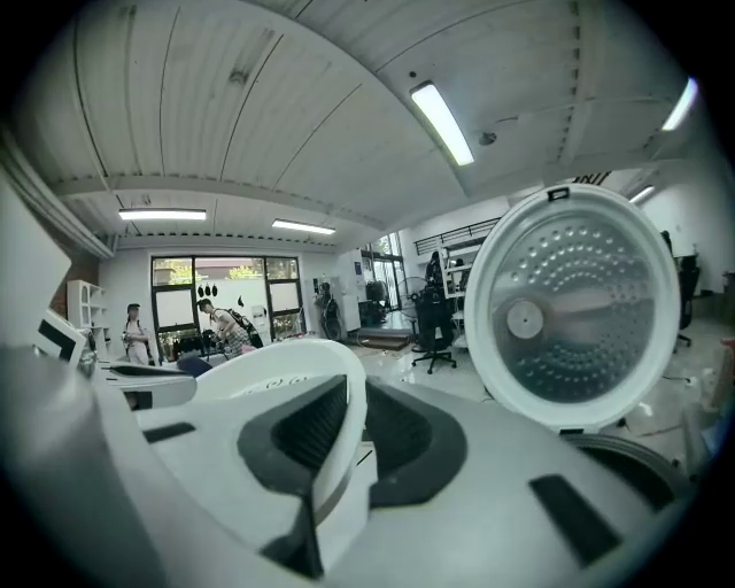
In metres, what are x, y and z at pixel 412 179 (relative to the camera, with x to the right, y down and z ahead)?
(0.859, -1.755, 2.327)

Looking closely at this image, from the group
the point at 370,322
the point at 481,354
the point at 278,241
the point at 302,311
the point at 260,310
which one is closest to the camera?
the point at 481,354

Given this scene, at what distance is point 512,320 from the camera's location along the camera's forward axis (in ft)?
0.50

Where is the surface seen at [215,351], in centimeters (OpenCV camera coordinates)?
(-264.2, 109.3, 262.1)

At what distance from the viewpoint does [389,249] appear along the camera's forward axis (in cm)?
528.3

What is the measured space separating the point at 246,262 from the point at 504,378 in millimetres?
4575

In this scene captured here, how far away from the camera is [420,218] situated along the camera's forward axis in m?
3.39

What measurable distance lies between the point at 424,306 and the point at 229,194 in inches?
117.17

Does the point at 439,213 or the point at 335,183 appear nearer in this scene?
the point at 335,183

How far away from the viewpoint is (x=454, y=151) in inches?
53.40

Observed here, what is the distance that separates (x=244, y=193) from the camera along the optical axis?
6.147ft

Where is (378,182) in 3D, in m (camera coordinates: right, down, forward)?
(0.323, -1.691, 2.356)

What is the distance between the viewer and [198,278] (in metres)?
2.94

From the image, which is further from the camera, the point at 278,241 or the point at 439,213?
the point at 278,241

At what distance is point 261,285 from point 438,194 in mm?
4290

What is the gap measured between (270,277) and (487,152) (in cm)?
488.2

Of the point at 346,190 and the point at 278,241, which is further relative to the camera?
the point at 278,241

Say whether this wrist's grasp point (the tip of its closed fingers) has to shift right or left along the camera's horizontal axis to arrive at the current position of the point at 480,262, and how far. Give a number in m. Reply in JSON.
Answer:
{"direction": "right", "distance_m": 0.147}

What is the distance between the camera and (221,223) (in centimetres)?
258.2

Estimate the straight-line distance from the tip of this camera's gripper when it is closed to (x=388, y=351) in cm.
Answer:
346.1

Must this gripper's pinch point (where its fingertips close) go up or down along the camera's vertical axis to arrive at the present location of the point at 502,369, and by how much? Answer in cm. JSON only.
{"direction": "down", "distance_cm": 3.5}

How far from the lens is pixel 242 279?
3.61 meters

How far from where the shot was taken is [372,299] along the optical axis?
17.044ft

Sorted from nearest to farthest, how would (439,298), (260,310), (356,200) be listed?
(439,298) → (356,200) → (260,310)

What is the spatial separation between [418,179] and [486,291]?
2902 mm

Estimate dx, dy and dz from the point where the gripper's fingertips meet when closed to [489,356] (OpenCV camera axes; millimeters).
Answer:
(162, 21, 61)

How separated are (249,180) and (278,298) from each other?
9.531 feet
